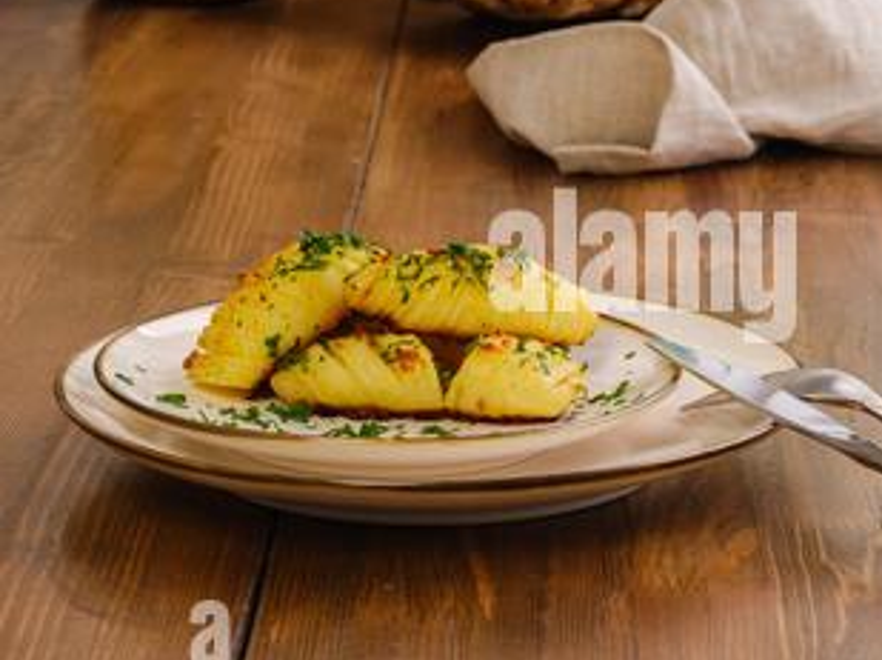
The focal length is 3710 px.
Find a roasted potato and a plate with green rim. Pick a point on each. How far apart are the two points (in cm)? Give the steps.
Roasted potato: pixel (475, 295), depth ≈ 134.3 cm
Plate with green rim: pixel (438, 472), depth ≈ 130.4 cm
Gap across the image ≈ 6.3 cm
Depth gap = 134.3 − 130.4 = 3.9 cm
Total distance = √(gap across the image² + depth gap²) = √(6.3² + 3.9²) = 7.4 cm
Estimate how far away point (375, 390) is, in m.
1.323
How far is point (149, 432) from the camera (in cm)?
135.1
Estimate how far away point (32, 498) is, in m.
1.374
